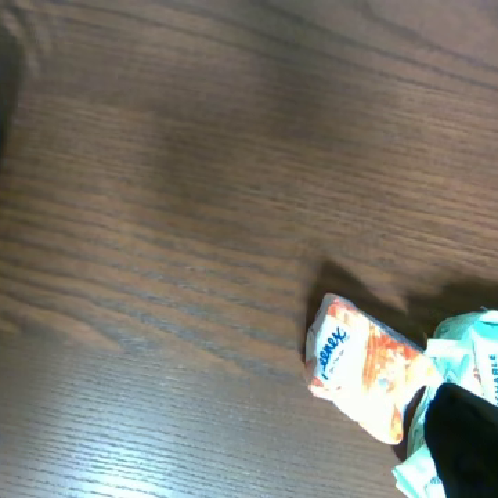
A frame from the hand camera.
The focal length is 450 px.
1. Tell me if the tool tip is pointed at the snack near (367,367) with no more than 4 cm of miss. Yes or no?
No.
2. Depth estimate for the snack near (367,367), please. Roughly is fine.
It's about 22 cm away.
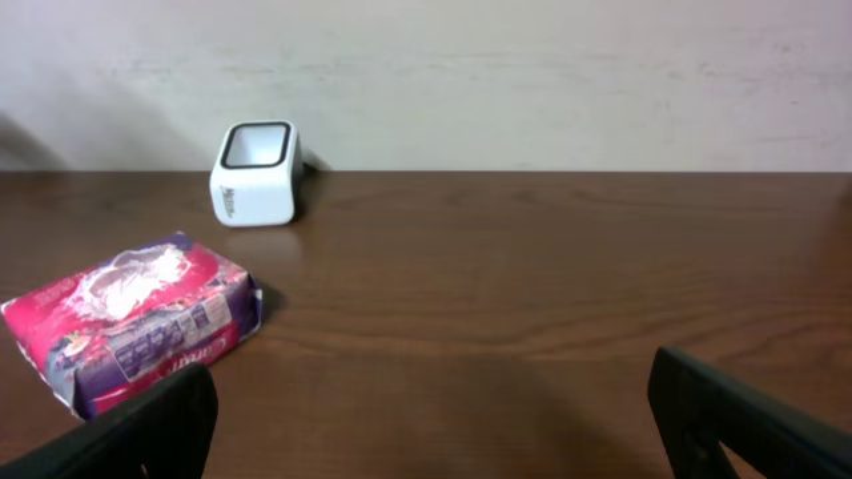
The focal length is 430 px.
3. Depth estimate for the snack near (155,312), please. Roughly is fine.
It's about 28 cm away.
